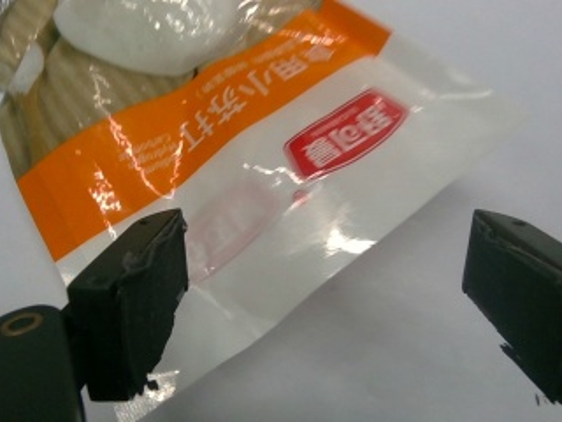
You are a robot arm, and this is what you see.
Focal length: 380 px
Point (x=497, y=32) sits 0.203 m from the camera.
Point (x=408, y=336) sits 0.147 m from the camera.
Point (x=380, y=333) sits 0.148 m from the camera.
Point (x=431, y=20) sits 0.205 m from the camera.
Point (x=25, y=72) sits 0.183 m from the camera.
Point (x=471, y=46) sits 0.199 m from the camera.
